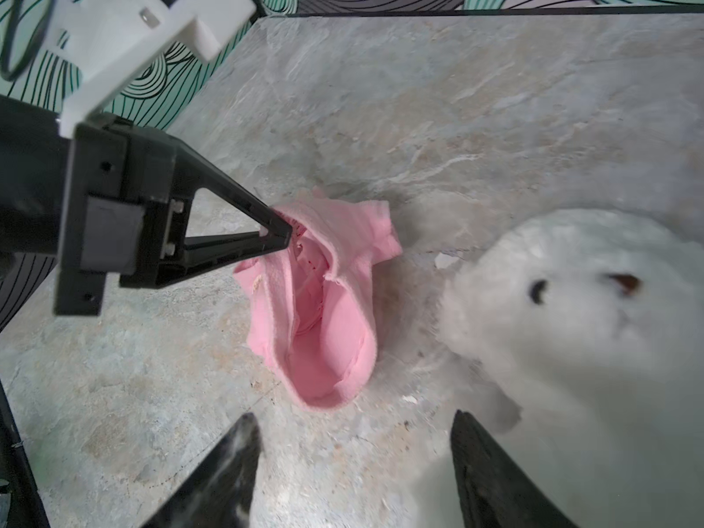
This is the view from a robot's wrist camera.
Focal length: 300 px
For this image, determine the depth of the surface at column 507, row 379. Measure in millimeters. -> 164mm
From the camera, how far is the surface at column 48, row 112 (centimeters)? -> 11.4cm
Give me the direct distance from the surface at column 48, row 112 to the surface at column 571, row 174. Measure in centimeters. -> 33.8cm
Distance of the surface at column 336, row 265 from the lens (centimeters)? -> 18.9cm
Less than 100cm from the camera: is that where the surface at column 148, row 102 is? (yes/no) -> yes
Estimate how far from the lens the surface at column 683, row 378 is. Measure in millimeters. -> 113mm
